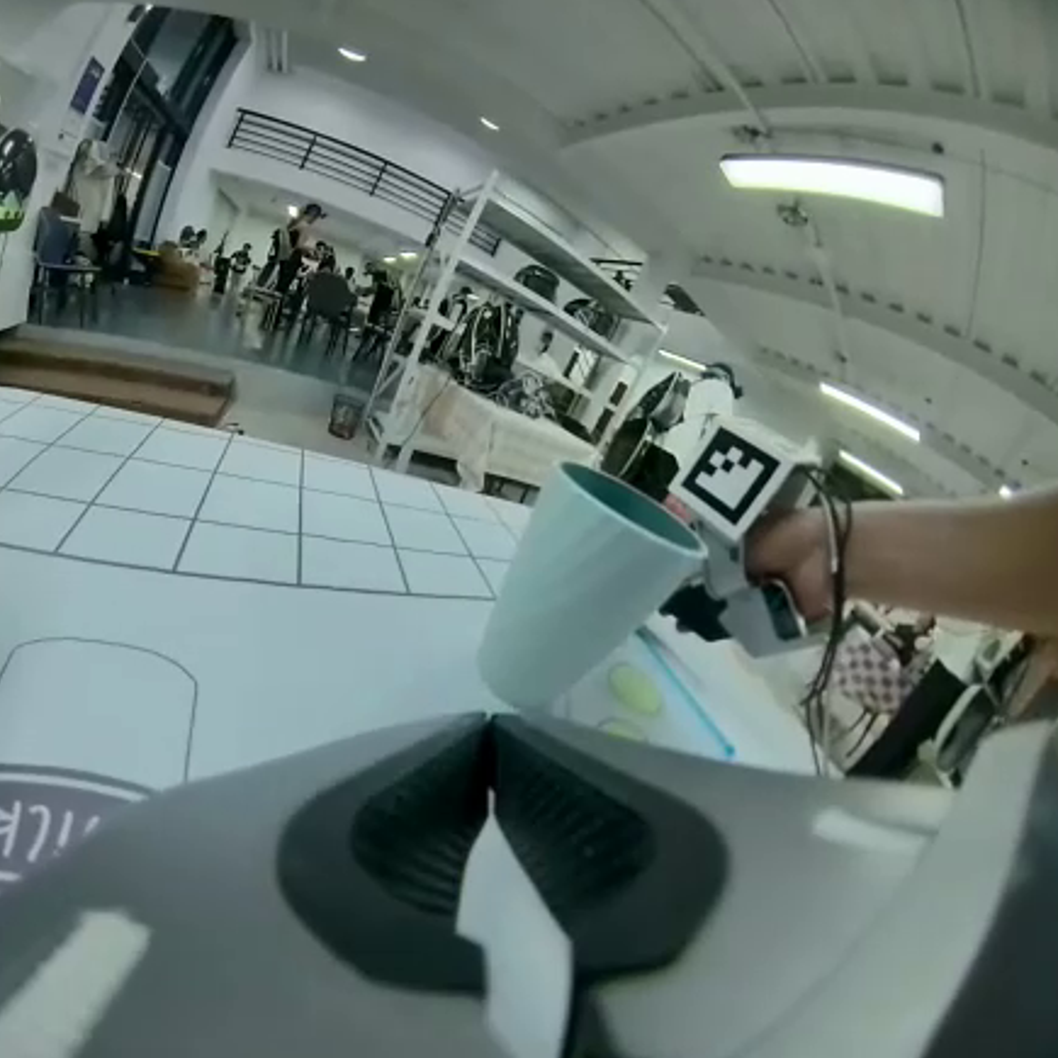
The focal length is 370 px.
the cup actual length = 13.1 cm
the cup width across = 6.5 cm
